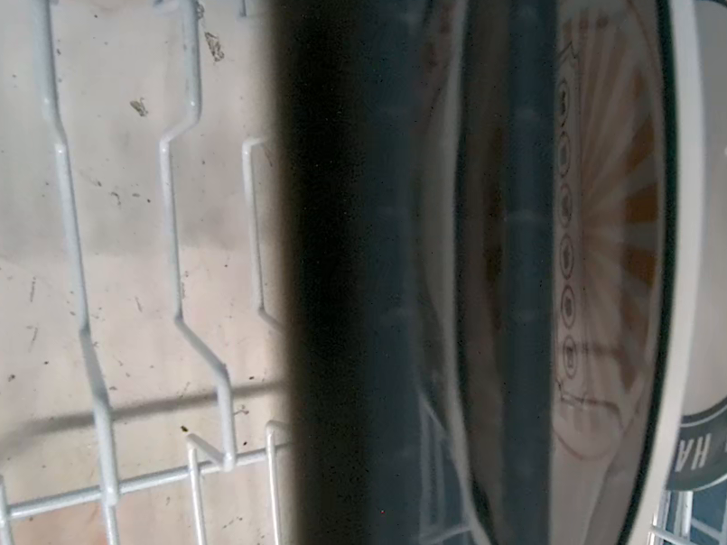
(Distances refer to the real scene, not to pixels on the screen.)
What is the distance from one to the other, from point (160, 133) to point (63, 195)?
1.39 inches

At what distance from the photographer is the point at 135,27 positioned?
0.223 meters

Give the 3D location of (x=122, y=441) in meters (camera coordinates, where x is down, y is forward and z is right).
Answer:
(0.058, 0.233, -0.082)

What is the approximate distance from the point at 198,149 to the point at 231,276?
0.143ft

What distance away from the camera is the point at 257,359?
248mm

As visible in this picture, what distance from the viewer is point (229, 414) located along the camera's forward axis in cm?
24.4

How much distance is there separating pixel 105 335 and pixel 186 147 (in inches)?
2.62

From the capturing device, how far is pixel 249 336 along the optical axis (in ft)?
0.806

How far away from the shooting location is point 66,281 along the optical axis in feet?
0.731

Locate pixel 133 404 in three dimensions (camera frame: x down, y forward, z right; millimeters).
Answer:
(45, 233, -78)

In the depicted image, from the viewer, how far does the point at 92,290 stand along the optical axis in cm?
22.6

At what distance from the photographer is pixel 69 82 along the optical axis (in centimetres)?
21.8

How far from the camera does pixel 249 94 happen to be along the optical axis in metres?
0.238

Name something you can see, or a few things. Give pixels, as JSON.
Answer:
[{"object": "dark band", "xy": [350, 226]}]
